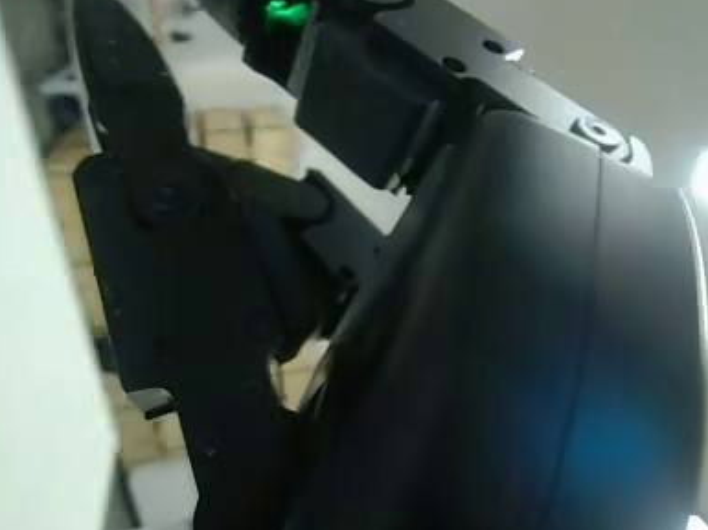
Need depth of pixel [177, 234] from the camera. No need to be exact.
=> It's 8 cm away.
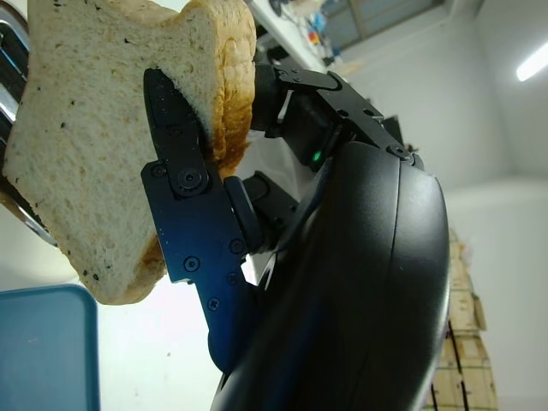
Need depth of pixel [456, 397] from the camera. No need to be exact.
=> It's 231 cm away.
